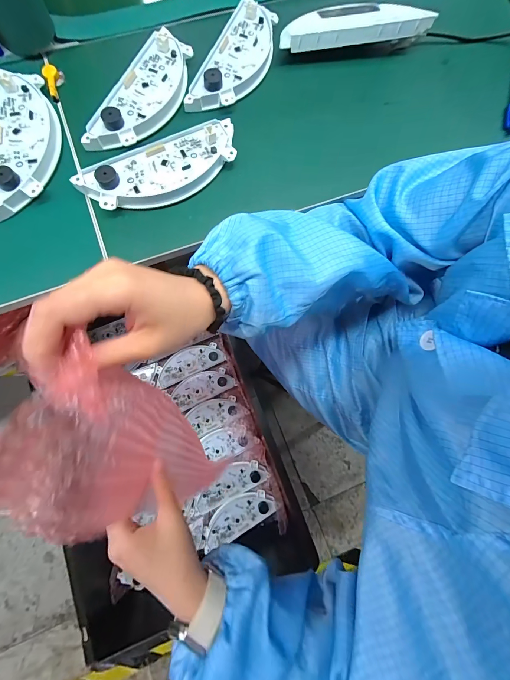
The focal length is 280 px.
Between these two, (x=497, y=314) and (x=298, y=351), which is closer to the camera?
(x=497, y=314)

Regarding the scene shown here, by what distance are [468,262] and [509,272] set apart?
4.4 centimetres

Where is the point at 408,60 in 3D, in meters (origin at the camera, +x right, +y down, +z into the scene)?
(0.202, -0.375, 0.350)

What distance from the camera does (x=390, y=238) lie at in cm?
26.9

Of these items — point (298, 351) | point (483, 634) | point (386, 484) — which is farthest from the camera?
point (298, 351)

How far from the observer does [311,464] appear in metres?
1.047

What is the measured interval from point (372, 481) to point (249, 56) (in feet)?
1.605

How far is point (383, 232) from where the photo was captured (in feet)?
0.876

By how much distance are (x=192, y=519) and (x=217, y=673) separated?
16.75 inches

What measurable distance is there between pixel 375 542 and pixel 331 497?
0.854 m

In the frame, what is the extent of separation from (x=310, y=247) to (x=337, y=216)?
0.056 metres

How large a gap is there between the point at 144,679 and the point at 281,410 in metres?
0.868

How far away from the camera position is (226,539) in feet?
2.167

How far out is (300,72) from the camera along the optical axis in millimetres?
321

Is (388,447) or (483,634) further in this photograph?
(388,447)

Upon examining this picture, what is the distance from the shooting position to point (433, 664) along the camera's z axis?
0.210m

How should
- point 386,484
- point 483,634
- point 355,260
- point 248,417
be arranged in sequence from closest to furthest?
point 483,634 → point 355,260 → point 386,484 → point 248,417

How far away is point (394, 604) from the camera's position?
24.1cm

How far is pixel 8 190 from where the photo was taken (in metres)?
0.249

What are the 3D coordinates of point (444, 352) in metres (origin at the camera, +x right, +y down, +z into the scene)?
(0.145, 0.005, 0.238)

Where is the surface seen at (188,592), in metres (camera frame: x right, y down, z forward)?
(-0.062, 0.216, 0.277)

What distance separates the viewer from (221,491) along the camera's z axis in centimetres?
66.7

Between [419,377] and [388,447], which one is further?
[388,447]
